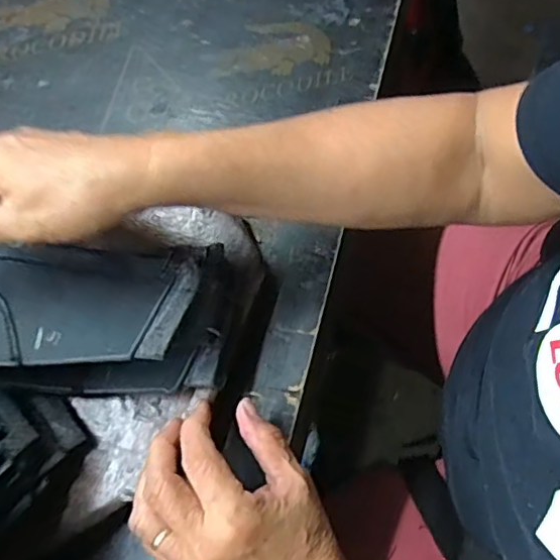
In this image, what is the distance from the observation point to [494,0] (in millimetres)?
1340

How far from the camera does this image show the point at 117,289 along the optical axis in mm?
381

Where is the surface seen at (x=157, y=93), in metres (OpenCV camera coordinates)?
(-0.094, -0.156, 0.503)

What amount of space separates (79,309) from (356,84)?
28.1 cm

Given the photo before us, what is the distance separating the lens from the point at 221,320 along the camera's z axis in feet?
1.303

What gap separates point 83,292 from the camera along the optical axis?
1.248 feet

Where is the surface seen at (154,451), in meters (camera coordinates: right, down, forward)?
(-0.066, 0.098, 0.357)

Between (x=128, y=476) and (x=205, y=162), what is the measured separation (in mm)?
199

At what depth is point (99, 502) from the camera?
1.263ft

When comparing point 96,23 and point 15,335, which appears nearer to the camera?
point 15,335

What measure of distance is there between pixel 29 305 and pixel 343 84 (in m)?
0.290

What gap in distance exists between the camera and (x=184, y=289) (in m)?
0.375

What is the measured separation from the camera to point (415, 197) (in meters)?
0.349

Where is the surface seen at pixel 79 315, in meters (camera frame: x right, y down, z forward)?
(-0.111, 0.020, 0.371)

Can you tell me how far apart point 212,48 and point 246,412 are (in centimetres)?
31.3

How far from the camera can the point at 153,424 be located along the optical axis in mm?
391

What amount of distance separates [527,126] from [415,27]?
2.047ft

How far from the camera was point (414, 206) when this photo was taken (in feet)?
1.161

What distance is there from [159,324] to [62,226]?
0.076 m
